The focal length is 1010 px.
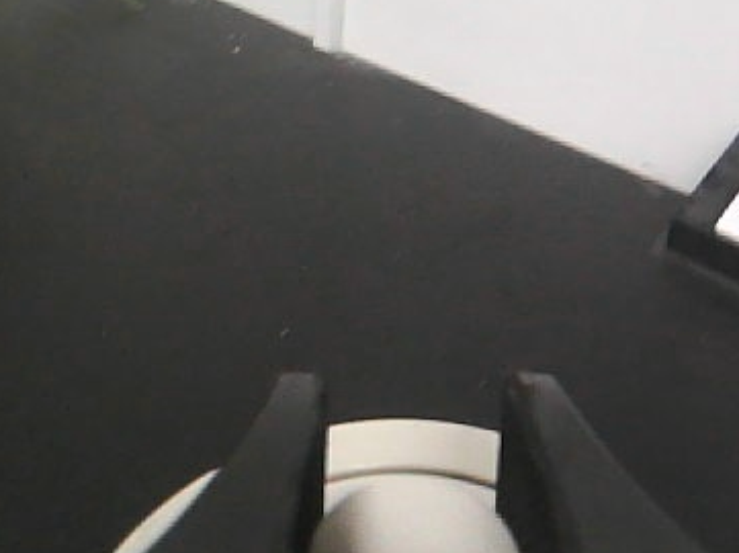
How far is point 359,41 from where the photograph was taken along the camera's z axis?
94.2 cm

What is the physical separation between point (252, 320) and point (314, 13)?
1.546 ft

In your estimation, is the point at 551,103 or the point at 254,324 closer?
the point at 254,324

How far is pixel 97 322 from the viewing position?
593mm

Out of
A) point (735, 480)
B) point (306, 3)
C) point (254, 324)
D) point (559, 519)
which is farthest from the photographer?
point (306, 3)

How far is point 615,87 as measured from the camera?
29.77 inches

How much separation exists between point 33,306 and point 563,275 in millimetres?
330

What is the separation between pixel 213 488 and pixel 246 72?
881 millimetres

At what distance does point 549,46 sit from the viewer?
2.589ft

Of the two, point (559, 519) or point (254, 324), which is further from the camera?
point (254, 324)

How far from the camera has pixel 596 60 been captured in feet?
2.496

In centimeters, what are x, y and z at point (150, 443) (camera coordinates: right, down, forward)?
(-10.6, 8.1, 50.9)

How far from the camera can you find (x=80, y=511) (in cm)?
46.8

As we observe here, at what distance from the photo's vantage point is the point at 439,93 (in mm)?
905

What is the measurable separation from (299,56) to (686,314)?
1.602 feet

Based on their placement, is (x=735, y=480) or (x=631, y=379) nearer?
(x=735, y=480)

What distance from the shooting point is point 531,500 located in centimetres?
10.2

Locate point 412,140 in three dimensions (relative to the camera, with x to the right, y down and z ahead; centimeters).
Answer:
(3.6, -11.4, 83.9)

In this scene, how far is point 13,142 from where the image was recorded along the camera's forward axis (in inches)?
30.68

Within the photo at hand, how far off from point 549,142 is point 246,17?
38.9cm

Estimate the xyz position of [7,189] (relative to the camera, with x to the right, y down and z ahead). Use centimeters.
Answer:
(-25.2, -6.2, 72.1)

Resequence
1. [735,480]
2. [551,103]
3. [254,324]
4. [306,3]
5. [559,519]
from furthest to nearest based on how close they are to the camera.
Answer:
[306,3], [551,103], [254,324], [735,480], [559,519]

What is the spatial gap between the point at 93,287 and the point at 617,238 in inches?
14.06
